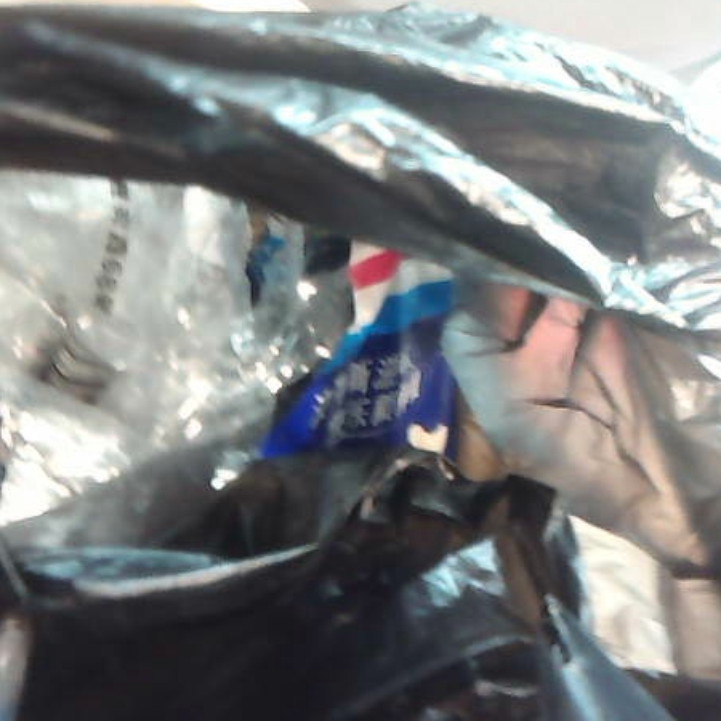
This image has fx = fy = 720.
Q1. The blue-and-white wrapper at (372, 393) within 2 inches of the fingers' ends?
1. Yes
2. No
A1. 2.

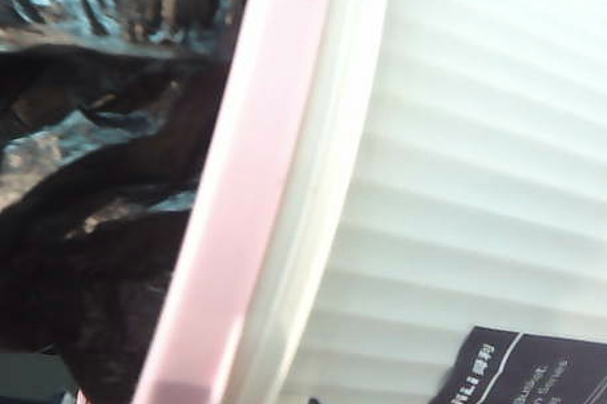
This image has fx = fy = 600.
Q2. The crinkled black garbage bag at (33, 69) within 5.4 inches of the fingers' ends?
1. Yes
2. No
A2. 1.

